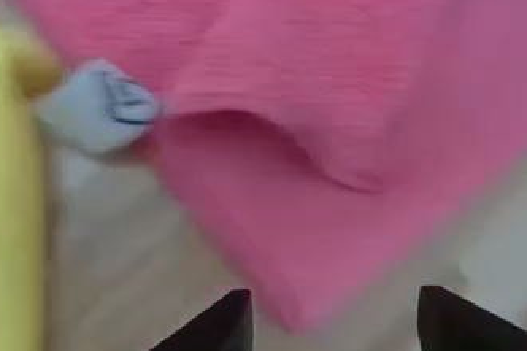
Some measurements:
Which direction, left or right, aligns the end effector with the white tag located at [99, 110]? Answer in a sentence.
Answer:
With respect to the fingers, the white tag located at [99, 110] is located on the left.
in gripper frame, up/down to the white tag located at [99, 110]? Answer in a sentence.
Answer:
The gripper's vertical error to the white tag located at [99, 110], expressed in its own frame, is 3.8 centimetres up.
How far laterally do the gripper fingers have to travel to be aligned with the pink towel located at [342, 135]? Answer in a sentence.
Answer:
Compared with the fingertips, the pink towel located at [342, 135] sits off to the side by 0.5 centimetres to the right.
